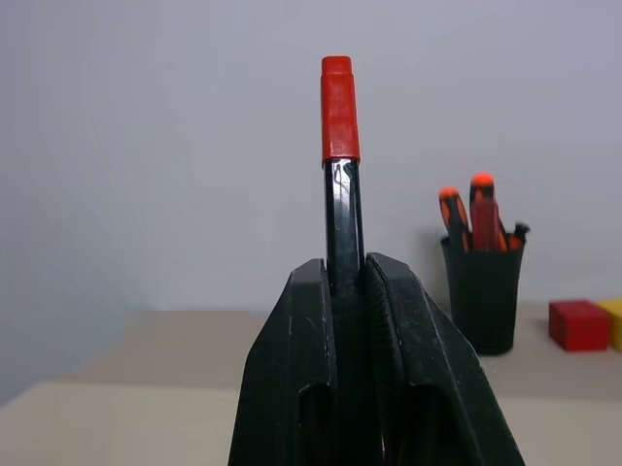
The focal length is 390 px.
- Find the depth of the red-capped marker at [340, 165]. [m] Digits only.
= 0.106
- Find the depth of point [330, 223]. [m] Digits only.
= 0.100
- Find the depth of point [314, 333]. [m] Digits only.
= 0.065
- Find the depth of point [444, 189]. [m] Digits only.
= 0.438
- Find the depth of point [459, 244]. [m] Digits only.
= 0.393
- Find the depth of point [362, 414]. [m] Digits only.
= 0.072
